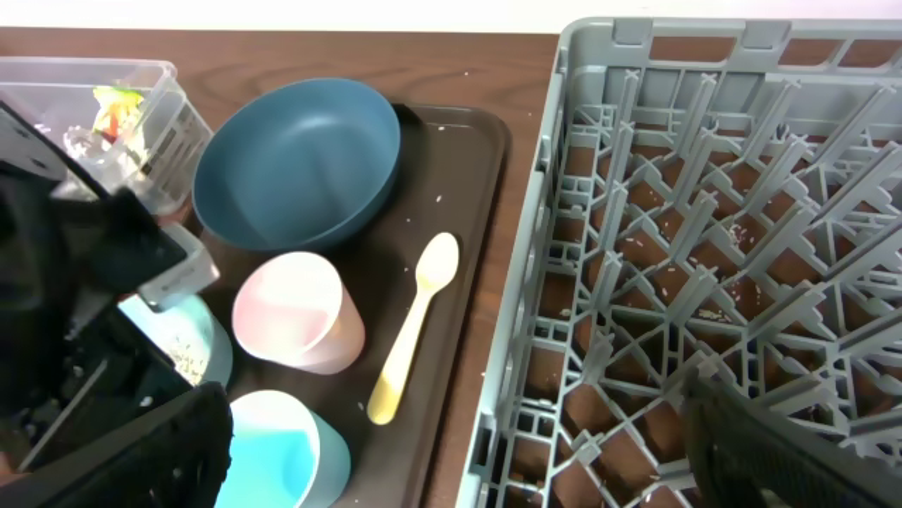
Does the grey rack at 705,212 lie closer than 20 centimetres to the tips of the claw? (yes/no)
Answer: No
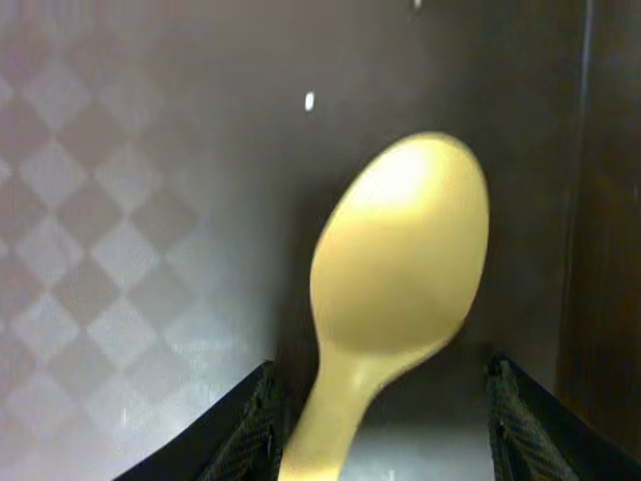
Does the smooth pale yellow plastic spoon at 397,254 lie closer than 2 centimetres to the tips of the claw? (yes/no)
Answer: No
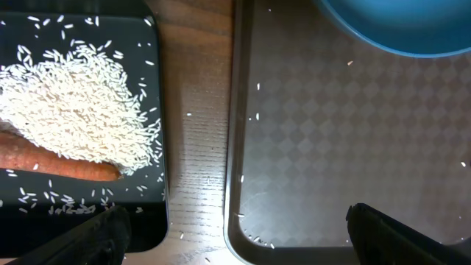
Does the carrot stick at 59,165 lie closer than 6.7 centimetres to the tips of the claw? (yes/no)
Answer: No
